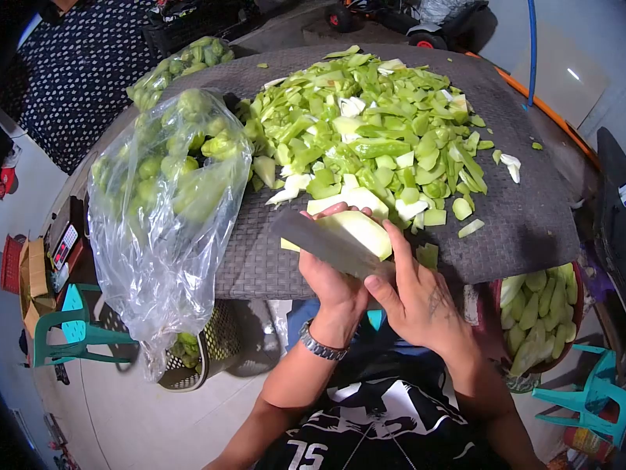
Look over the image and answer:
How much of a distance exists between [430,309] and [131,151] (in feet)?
1.730

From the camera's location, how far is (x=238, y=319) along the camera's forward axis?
1.051 metres

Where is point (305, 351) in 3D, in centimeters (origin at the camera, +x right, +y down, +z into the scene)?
(-1.2, 15.3, 29.3)

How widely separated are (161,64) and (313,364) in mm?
1391

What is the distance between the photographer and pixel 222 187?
0.375 meters

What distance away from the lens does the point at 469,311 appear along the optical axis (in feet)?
2.046

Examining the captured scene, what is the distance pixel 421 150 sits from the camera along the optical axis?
1.232 ft

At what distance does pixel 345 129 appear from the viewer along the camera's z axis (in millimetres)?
421

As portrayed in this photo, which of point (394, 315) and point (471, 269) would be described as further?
point (471, 269)

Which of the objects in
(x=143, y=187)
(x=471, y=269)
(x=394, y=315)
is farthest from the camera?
(x=143, y=187)

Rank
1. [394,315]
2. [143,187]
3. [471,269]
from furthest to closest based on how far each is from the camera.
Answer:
[143,187] → [471,269] → [394,315]

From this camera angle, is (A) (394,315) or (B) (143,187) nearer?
(A) (394,315)

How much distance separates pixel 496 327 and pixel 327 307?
1.661 ft

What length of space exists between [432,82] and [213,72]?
656 millimetres

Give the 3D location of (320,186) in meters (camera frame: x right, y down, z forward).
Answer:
(0.012, -0.085, 0.417)

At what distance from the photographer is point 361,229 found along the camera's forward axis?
28.7 cm

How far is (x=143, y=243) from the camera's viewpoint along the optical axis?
12.44 inches

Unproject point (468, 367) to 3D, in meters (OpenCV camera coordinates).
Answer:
(0.193, 0.172, 0.227)

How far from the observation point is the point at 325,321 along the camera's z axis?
279mm

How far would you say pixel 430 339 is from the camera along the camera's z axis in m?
0.240

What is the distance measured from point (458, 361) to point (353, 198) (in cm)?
28.3

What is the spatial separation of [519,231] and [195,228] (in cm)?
59.6
